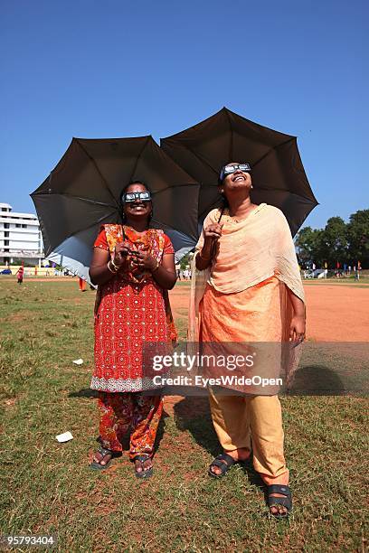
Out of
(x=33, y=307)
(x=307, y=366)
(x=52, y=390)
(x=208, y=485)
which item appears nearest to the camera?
(x=208, y=485)

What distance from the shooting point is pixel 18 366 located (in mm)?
5738

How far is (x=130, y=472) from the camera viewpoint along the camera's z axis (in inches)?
121

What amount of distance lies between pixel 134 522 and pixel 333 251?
78731 millimetres

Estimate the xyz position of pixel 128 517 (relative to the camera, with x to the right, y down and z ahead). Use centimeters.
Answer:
(-33, 143, 250)

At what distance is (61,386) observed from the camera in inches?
198

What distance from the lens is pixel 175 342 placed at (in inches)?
134

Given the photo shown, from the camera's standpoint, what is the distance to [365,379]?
18.0ft

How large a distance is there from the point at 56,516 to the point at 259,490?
50.6 inches

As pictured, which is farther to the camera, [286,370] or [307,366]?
[307,366]

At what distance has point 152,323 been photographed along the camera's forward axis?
3094 millimetres

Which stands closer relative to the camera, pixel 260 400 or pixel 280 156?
pixel 260 400

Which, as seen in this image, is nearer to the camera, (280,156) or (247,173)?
(247,173)

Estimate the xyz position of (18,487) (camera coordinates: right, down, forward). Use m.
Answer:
(-1.10, 1.40, 2.79)

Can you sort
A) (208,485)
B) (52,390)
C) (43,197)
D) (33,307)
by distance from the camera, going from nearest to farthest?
(208,485) < (43,197) < (52,390) < (33,307)

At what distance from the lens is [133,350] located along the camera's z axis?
9.98 feet

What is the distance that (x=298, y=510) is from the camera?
2555mm

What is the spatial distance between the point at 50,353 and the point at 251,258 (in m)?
4.93

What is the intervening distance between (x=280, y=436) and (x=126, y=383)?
1111 mm

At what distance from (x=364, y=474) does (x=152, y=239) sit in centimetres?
225

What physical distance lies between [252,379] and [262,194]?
1805 mm

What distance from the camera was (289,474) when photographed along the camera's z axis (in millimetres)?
3002

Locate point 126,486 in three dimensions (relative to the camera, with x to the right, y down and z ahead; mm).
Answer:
(-394, 1419, 2848)
